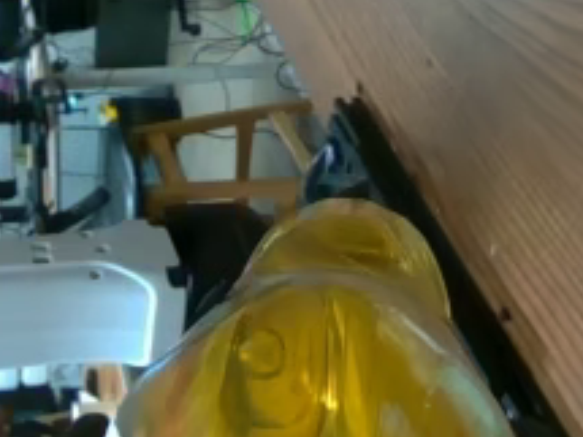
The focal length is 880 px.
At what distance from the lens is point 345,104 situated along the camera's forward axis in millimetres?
622

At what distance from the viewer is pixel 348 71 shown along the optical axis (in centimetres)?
63.7

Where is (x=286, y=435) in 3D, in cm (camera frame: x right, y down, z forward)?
(0.0, 2.0, 8.2)

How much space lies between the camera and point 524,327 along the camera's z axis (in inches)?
18.00

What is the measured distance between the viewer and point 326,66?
675mm

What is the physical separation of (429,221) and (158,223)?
16.8cm

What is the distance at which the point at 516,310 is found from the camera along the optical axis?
0.464m

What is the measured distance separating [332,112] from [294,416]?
1.796 feet

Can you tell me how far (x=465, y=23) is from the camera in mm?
483

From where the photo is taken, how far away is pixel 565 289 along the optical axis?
0.422 meters

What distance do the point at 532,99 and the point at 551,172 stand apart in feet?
0.126

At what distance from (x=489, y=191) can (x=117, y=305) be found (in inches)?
8.03

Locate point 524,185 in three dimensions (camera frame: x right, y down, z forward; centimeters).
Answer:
(12.0, -1.7, 44.5)

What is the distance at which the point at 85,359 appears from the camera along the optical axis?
45.4 centimetres

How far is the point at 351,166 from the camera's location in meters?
0.591

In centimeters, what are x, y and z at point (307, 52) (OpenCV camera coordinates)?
(1.4, -13.6, 71.0)
